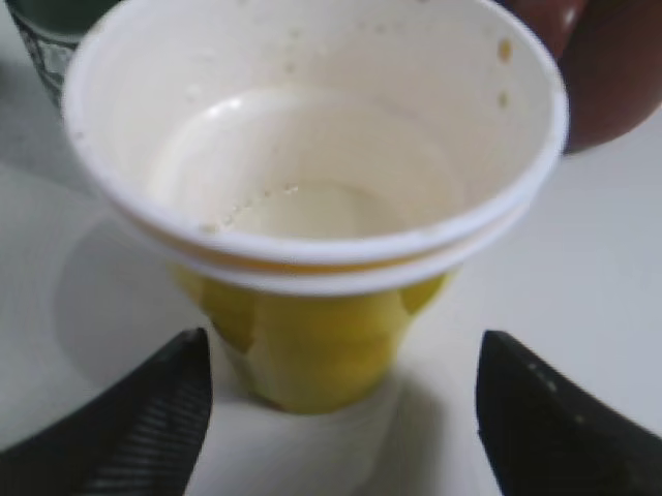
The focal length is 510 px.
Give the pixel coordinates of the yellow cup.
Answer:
(311,207)

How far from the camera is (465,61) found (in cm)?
9.8

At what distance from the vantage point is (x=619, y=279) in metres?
0.155

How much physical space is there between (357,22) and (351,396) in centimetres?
8.4

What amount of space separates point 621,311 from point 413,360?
6.4 centimetres

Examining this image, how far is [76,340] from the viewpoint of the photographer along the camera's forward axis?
13.3 centimetres

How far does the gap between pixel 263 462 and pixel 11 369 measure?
67 mm

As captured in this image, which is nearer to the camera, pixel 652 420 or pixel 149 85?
pixel 149 85

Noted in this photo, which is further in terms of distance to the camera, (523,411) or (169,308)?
(169,308)

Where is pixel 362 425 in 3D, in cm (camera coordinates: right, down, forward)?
(0.8, 4.7, 12.5)

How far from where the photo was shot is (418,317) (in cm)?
14.3

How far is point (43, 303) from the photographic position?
14.0cm

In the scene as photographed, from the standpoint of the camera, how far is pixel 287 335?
3.27 inches

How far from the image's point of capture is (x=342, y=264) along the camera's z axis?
0.064 meters

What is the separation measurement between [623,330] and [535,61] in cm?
9.5

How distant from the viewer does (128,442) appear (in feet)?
0.246

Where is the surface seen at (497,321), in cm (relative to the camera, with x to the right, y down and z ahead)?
(4.7, 2.6, 14.4)

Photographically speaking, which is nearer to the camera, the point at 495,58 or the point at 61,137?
the point at 495,58
